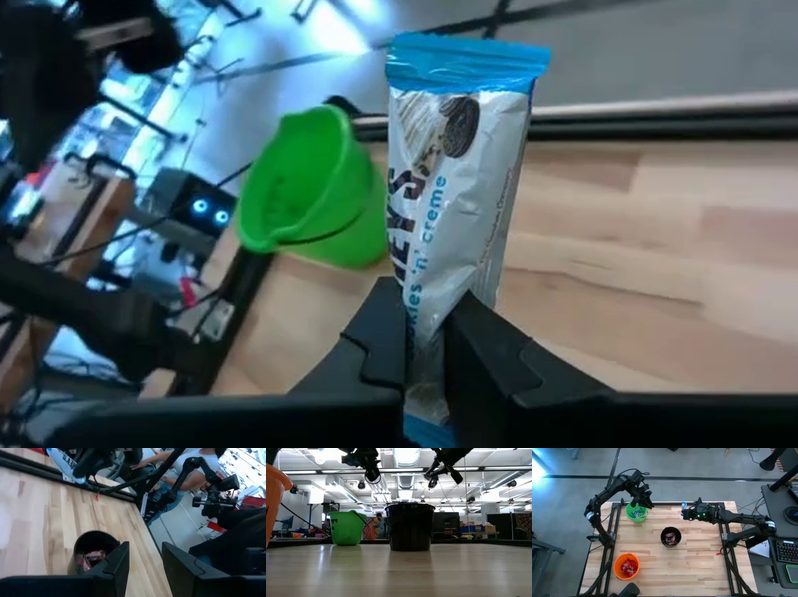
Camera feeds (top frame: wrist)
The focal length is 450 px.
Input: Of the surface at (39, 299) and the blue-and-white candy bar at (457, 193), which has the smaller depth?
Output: The closer one is the blue-and-white candy bar at (457, 193).
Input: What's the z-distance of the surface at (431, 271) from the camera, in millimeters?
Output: It's about 88 mm away.
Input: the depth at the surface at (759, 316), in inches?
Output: 11.0 in from the camera.
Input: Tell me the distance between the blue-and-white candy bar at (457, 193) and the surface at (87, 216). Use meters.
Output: Around 1.741 m.
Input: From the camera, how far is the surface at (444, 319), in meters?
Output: Somewhere near 0.088 m.
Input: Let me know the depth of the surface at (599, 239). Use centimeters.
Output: 36.5 cm.
